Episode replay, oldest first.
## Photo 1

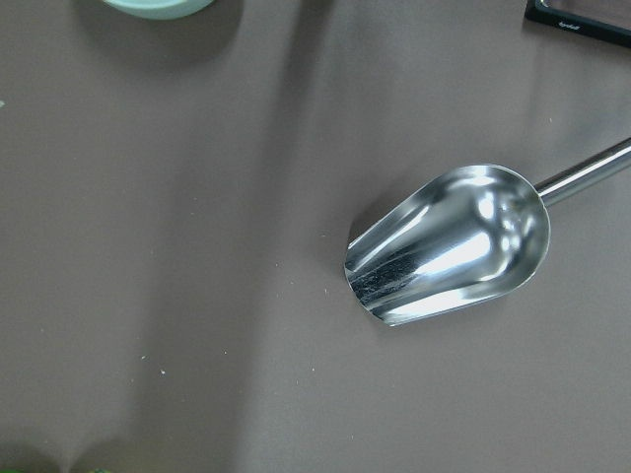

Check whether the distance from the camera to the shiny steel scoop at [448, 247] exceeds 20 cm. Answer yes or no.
Yes.

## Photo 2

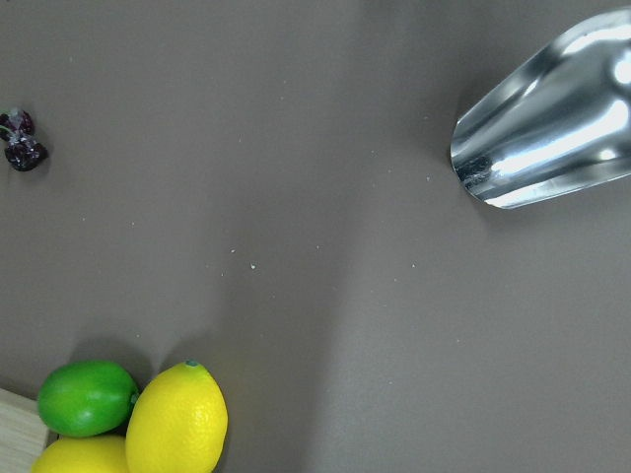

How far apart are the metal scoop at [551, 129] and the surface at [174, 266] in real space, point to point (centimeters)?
28.4 cm.

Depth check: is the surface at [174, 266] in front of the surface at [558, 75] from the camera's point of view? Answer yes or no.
No.

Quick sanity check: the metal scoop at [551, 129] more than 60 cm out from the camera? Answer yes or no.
No.

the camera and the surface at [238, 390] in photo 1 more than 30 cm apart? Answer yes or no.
Yes.

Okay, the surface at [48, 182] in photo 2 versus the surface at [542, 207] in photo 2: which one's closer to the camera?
The surface at [542, 207] in photo 2.

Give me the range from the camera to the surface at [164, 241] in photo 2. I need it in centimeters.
35.3 cm.

